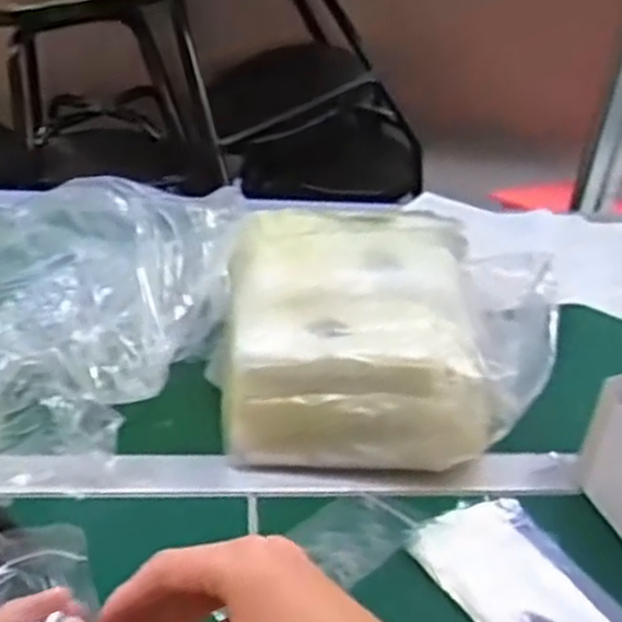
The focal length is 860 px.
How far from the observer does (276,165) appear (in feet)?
5.517

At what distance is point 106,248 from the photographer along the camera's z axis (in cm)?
65.5

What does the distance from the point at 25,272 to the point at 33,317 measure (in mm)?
42

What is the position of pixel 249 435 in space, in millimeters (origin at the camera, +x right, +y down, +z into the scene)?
(-44, 90, 610)

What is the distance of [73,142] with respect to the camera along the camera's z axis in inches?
66.00

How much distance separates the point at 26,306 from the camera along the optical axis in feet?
2.074

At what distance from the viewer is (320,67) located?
73.74 inches

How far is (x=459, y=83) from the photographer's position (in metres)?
1.666

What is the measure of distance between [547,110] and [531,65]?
85mm

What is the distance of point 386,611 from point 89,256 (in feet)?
1.112

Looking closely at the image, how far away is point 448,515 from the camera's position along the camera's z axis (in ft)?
1.926

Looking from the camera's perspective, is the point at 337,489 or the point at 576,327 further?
the point at 576,327

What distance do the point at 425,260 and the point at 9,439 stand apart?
0.329 meters

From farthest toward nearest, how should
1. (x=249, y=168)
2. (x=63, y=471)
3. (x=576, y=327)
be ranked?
(x=249, y=168) → (x=576, y=327) → (x=63, y=471)

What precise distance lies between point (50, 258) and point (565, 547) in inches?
17.15

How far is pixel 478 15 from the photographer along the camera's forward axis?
1563mm

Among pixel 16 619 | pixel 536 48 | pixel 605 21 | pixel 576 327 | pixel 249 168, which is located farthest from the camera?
pixel 249 168

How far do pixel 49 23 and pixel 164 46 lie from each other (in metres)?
0.221

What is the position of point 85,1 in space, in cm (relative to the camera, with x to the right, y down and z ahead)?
(-37.7, -51.4, 147.8)

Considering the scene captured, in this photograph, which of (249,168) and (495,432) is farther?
(249,168)

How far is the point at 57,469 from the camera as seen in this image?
1.925 ft

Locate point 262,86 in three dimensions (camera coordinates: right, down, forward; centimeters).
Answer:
(-10.7, -49.2, 194.1)

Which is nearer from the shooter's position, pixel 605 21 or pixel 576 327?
pixel 576 327
